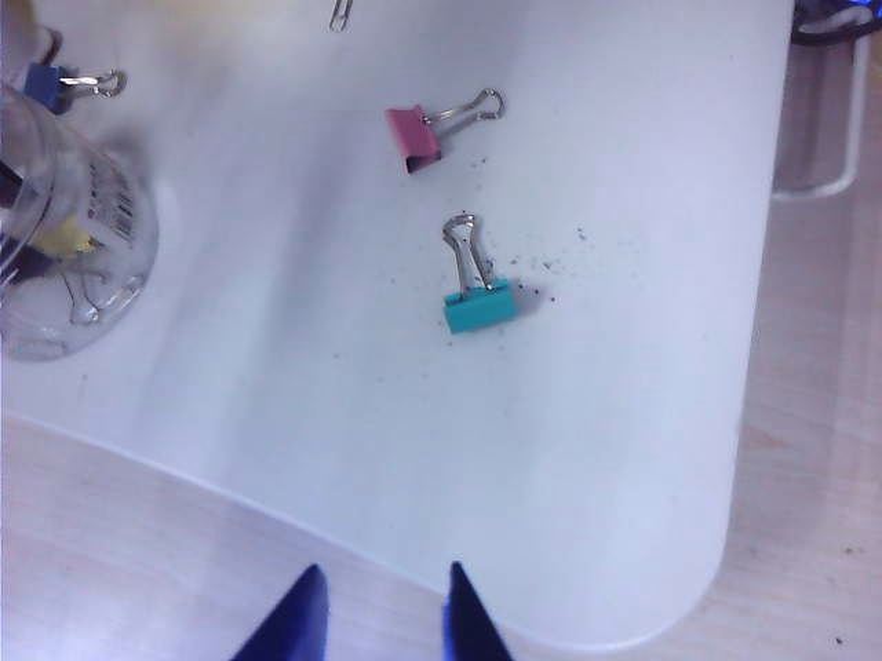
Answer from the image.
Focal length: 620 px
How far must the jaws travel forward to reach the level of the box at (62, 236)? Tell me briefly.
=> Approximately 168 mm.
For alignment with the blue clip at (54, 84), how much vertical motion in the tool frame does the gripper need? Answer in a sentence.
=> You need 22 mm up.
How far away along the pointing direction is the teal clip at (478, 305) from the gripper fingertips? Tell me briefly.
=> Approximately 138 mm.
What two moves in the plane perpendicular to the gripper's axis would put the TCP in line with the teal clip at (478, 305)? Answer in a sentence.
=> It's 17 mm to the right and 30 mm down in the gripper's frame.
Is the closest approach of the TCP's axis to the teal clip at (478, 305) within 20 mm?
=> Nope.
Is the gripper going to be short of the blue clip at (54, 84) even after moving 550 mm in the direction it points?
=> Nope.
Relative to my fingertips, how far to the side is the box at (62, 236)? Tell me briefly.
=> Approximately 149 mm to the left.
